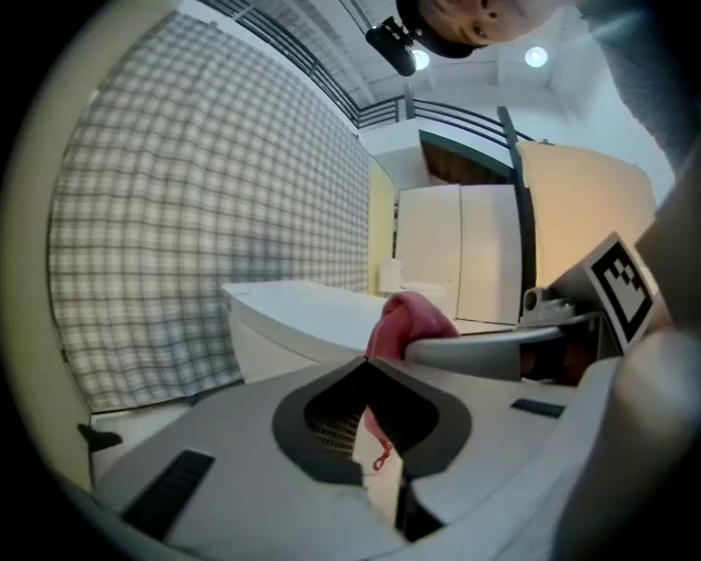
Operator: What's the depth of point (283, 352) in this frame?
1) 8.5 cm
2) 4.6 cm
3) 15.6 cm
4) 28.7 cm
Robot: 4) 28.7 cm
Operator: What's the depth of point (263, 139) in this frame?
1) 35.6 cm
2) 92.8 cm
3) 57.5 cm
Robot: 3) 57.5 cm
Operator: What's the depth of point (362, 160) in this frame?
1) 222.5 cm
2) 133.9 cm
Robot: 2) 133.9 cm
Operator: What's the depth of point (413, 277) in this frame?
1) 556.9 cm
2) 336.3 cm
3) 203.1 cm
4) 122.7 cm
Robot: 3) 203.1 cm
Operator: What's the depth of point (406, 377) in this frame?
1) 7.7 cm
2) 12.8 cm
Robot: 1) 7.7 cm
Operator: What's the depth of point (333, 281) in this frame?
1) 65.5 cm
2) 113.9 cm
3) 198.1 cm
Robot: 2) 113.9 cm
